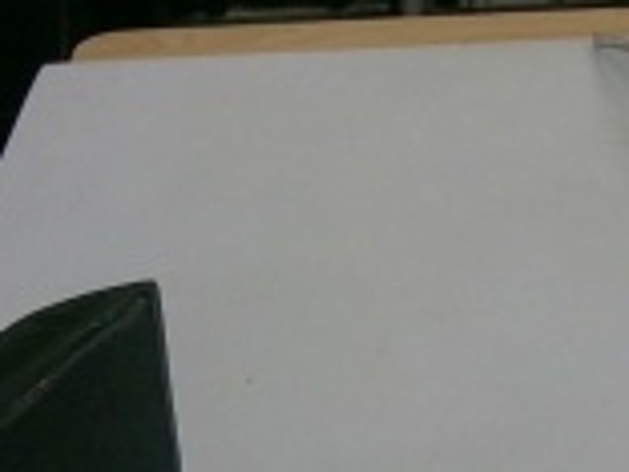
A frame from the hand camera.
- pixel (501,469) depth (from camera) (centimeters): 22
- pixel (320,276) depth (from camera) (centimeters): 29
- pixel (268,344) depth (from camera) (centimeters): 27
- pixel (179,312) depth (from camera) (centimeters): 29
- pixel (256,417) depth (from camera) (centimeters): 24
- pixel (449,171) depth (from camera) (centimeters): 35
